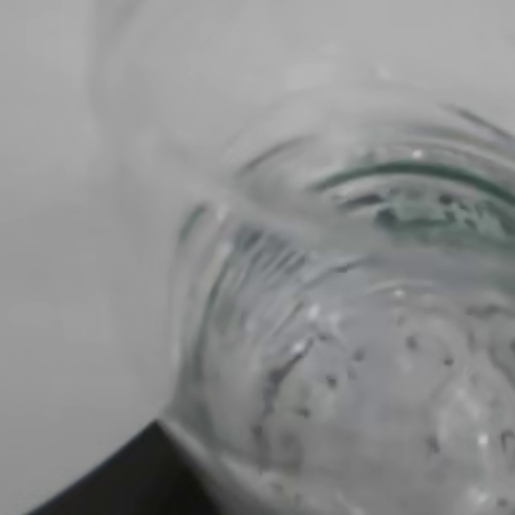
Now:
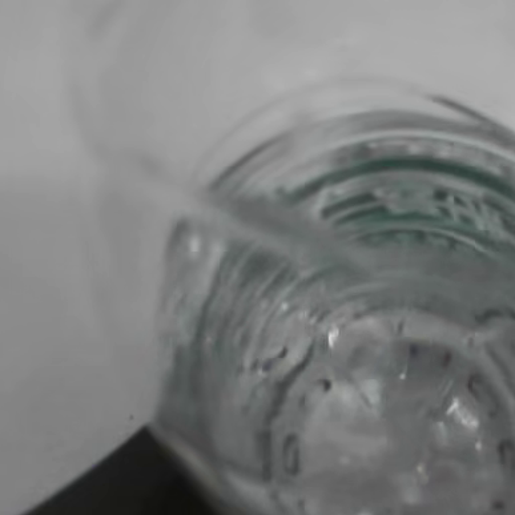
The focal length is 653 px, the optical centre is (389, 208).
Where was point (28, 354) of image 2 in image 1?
[207, 58]
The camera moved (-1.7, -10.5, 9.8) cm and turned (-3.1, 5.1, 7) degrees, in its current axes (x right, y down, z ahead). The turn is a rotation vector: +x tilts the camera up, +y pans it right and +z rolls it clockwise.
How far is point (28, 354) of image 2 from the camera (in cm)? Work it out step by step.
Same point in image 1: (207, 58)
Lens distortion: small
Without the rotation = (207, 58) rotated by (3.1, -5.1, -7) degrees = (120, 43)
Disparity in y = 43 - 354 = -311 px
Pixels from centre = 43 - 208 = -165 px
Depth = (focal length · move down - pixels from centre · move ahead) / disparity = (653 · (-10.5) - (-165) · 9.8) / (-311) = (-6856.5 - (-1617)) / (-311) = -5239.5 / (-311) = 16.8 cm
